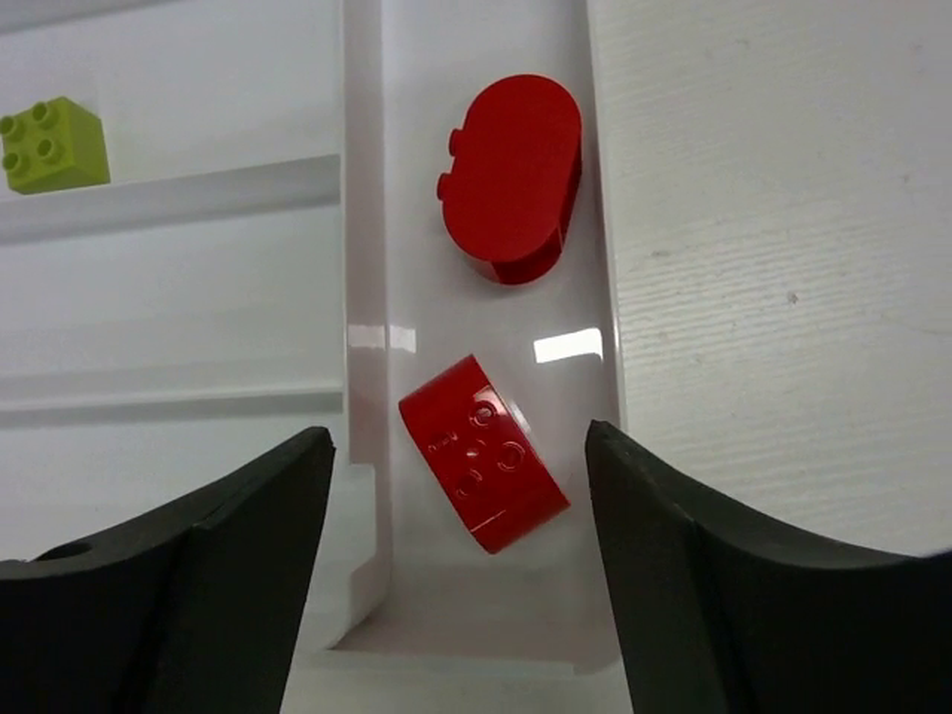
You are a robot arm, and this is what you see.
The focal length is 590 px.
In Hebrew reading order, which of the lime green brick at 54,145 or the red lego brick at 484,461 would be read last? the lime green brick
If the red lego brick at 484,461 is handed over to where the lime green brick at 54,145 sits, which way does it travel in the image, left or right? left
A curtain is raised over the photo from its bottom edge. Which of the lime green brick at 54,145 or the red lego brick at 484,461 gets covered first? the red lego brick
